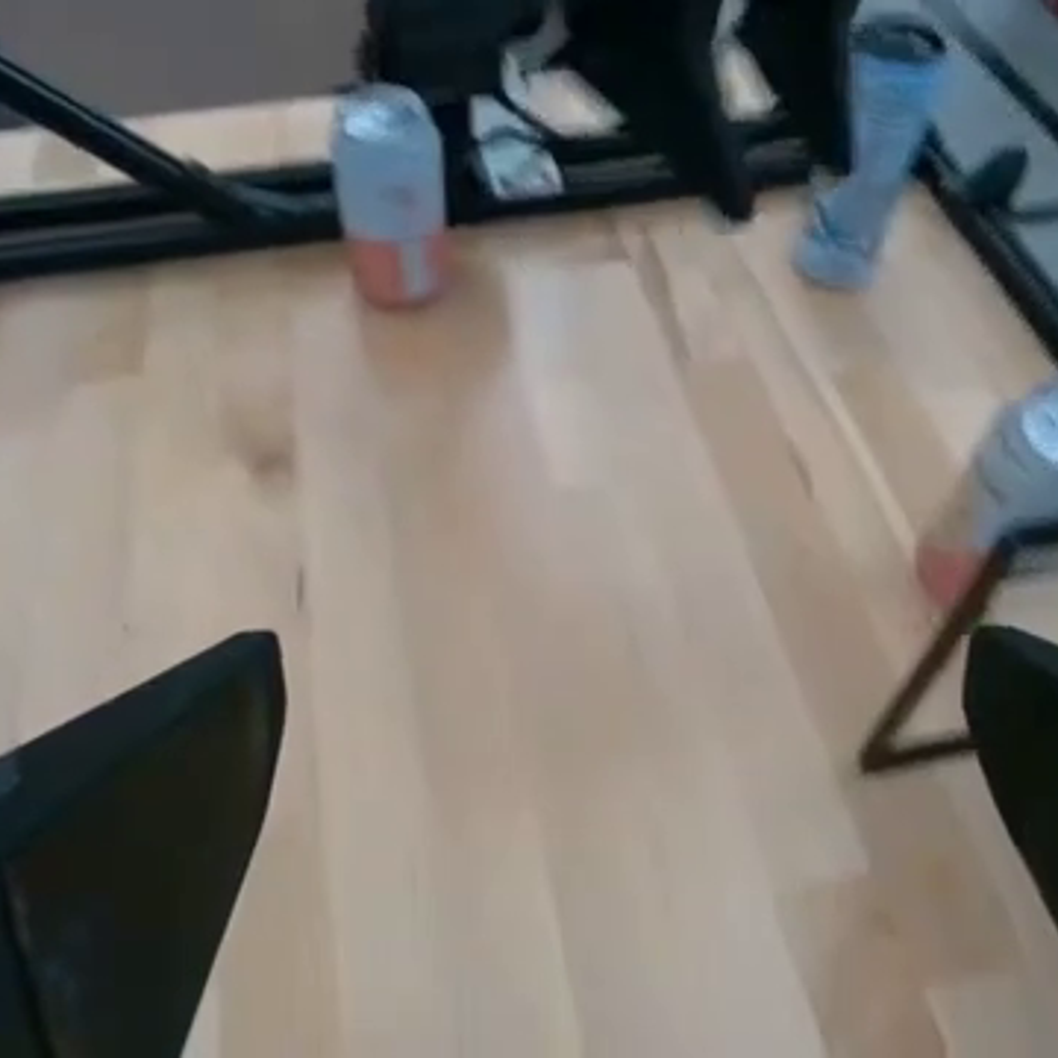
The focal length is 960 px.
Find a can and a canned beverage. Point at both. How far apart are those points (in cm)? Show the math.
Can: at (900, 48), depth: about 53.4 cm
Canned beverage: at (383, 148), depth: about 54.7 cm
Difference in the image plane: about 29.8 cm
Depth difference = 54.7 - 53.4 = 1.3 cm
Total distance = sqrt(difference in the image plane^2 + depth difference^2) = sqrt(29.8^2 + 1.3^2) = 29.8 cm
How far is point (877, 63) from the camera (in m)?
0.527
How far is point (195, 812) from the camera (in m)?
0.086
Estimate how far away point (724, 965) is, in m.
0.394
